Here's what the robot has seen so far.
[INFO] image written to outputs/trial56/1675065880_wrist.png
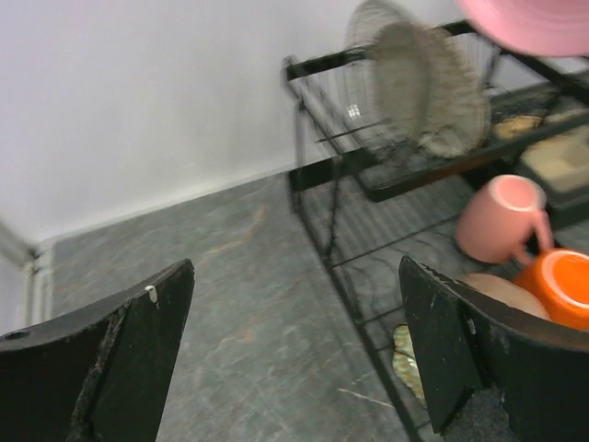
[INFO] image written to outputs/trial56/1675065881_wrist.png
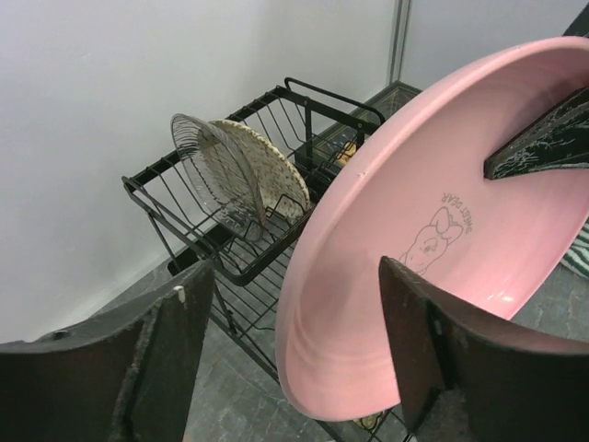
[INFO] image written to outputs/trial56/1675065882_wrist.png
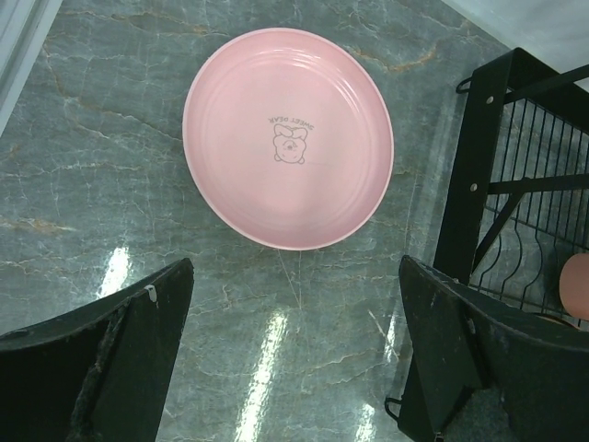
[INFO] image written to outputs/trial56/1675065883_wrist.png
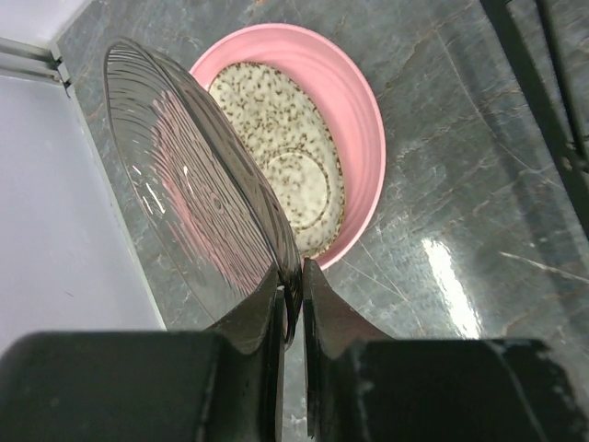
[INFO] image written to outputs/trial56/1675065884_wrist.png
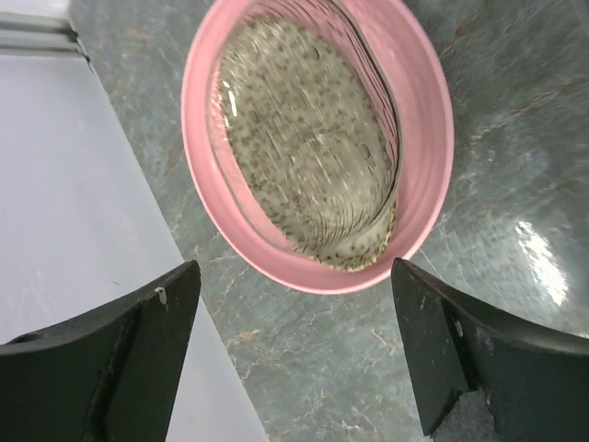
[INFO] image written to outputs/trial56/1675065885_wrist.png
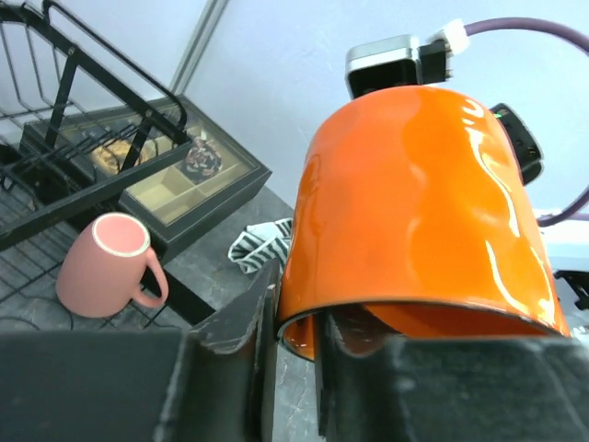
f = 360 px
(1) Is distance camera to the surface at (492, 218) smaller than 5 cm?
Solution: no
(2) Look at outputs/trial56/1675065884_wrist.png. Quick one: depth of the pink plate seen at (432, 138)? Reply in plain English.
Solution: The pink plate seen at (432, 138) appears at a camera distance of 18.2 cm.
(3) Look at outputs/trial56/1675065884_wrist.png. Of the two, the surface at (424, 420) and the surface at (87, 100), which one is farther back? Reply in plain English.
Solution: Given the surface at (424, 420) and the surface at (87, 100), the farther one from the lens is the surface at (87, 100).
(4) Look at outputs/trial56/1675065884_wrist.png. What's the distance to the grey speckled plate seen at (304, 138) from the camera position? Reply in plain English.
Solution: The grey speckled plate seen at (304, 138) is at a depth of 23.6 cm.
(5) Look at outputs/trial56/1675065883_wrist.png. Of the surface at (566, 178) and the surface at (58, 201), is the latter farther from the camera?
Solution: yes
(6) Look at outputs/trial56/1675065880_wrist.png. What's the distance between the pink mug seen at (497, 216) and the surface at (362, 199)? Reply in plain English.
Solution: Straight-line distance, the pink mug seen at (497, 216) to the surface at (362, 199): 21.6 cm.
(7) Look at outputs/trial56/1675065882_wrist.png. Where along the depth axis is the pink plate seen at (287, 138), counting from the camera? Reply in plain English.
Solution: The pink plate seen at (287, 138) has a depth from the camera of 34.1 cm.
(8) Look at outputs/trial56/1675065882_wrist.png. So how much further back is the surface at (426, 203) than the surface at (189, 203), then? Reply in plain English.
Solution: From the viewpoint, the surface at (426, 203) is farther than the surface at (189, 203) by approximately 9.0 cm.
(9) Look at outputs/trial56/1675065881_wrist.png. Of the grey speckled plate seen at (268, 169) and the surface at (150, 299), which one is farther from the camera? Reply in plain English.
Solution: For the surface at (150, 299) versus the grey speckled plate seen at (268, 169), the deeper object is the grey speckled plate seen at (268, 169).
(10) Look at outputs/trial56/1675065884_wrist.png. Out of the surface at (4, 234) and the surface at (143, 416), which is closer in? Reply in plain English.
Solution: Between the surface at (4, 234) and the surface at (143, 416), the lens is nearest to the surface at (143, 416).
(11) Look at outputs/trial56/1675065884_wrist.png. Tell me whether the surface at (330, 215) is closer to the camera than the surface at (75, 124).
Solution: yes
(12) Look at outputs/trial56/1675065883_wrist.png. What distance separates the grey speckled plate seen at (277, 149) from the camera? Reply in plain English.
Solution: The range from the camera to the grey speckled plate seen at (277, 149) is 29.6 cm.
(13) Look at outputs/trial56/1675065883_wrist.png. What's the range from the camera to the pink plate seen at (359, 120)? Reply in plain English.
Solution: From the lens, the pink plate seen at (359, 120) is about 25.8 cm away.
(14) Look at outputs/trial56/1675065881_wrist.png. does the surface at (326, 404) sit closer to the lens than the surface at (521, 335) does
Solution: no
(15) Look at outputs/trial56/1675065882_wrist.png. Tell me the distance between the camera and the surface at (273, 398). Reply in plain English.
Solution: The camera is separated from the surface at (273, 398) by 33.4 cm.
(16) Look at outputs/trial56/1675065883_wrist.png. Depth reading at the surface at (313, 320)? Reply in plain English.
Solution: The surface at (313, 320) sits 8.5 cm from the camera.
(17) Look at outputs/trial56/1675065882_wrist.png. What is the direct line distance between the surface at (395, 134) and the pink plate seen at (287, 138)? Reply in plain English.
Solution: As the crow flies, the surface at (395, 134) to the pink plate seen at (287, 138) is 12.7 cm.
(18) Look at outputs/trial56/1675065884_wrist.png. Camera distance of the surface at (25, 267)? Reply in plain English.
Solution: Looking through the camera, the surface at (25, 267) is about 34.3 cm away.
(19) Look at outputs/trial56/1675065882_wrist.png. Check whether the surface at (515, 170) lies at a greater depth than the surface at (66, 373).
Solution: yes
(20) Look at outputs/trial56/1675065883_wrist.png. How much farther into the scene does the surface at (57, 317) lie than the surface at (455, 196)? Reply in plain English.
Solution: Subtracting the depth of the surface at (455, 196) from that of the surface at (57, 317) gives 12.9 cm.
